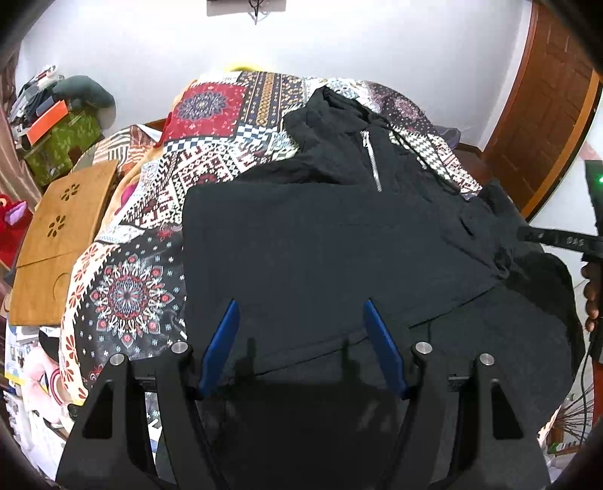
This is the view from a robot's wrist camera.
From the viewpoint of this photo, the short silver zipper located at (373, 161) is 325 mm away.
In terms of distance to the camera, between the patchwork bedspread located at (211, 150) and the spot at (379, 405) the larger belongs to the patchwork bedspread located at (211, 150).
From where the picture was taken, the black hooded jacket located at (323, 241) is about 256 mm away.
